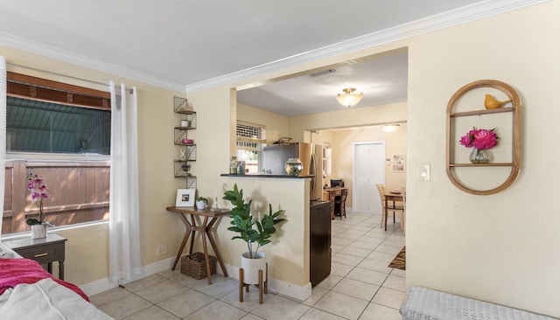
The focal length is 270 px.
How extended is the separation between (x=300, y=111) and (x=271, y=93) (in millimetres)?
1438

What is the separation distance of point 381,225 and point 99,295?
5.19 metres

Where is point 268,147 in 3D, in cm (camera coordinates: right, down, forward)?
(-24, -26, 554)

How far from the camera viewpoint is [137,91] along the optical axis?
132 inches

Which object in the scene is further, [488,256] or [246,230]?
[246,230]

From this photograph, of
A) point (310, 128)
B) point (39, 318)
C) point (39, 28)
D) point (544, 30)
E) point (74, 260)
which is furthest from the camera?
point (310, 128)

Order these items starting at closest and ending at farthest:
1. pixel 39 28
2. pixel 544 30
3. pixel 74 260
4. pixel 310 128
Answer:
pixel 544 30 < pixel 39 28 < pixel 74 260 < pixel 310 128

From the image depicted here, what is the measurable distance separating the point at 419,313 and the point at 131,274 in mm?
3065

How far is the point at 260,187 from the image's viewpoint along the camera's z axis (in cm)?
315

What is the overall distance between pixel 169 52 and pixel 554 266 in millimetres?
3516

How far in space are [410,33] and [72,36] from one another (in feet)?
9.57

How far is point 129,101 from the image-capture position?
326 cm

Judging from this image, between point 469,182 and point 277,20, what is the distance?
190 cm

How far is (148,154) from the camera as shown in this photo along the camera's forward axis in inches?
137

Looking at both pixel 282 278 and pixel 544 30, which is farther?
pixel 282 278

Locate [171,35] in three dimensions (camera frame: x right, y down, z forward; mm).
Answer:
(-946, -1092, 2363)

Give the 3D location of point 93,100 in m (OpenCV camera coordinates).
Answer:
(-2.07, -0.67, 3.00)

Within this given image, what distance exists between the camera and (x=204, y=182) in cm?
370

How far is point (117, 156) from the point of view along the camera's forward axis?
3107 millimetres

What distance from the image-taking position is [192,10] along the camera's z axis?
1.98 meters

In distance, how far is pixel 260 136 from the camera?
557 centimetres

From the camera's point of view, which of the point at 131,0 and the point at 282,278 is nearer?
the point at 131,0

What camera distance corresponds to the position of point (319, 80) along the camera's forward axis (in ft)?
12.1
